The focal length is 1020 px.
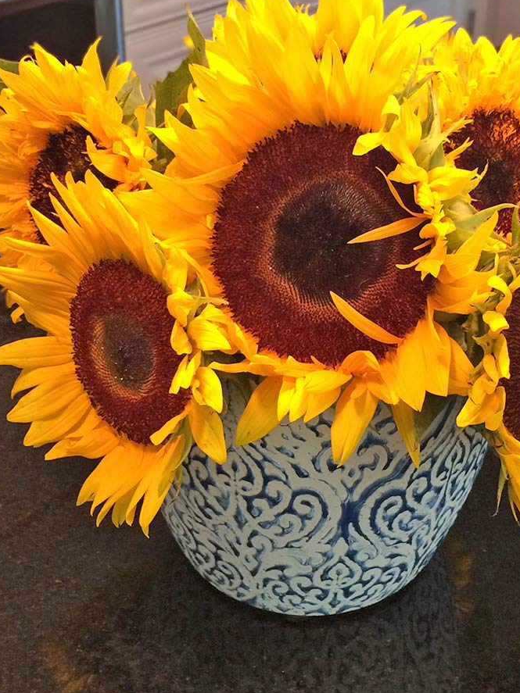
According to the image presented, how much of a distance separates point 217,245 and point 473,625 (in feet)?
0.99

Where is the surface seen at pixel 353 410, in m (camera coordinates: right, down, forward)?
(0.04, 0.03, 0.47)

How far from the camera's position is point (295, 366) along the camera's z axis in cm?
46

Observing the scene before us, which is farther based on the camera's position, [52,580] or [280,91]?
[52,580]

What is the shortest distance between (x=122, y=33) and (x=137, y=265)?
5.90 feet

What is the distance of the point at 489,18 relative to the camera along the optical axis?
3.66m

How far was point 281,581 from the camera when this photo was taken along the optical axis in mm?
597

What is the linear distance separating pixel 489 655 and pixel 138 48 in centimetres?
193

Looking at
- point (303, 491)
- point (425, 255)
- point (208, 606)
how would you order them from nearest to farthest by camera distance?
point (425, 255)
point (303, 491)
point (208, 606)

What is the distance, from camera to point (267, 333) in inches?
18.8

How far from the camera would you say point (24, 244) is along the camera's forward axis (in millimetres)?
507

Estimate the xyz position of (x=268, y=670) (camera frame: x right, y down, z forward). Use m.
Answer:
(0.01, 0.19, 0.60)

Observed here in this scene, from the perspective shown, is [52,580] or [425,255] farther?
[52,580]

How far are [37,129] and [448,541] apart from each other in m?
0.38

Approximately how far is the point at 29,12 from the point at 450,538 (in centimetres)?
156

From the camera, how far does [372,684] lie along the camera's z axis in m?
0.59

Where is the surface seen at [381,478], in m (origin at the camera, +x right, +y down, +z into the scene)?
(0.06, 0.07, 0.53)

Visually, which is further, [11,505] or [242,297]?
[11,505]

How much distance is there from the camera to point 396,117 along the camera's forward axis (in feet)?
1.45

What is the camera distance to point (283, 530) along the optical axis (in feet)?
1.82

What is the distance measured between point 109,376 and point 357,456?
0.13 metres

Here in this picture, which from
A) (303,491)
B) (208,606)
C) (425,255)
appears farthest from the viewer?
(208,606)

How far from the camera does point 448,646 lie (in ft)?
2.03
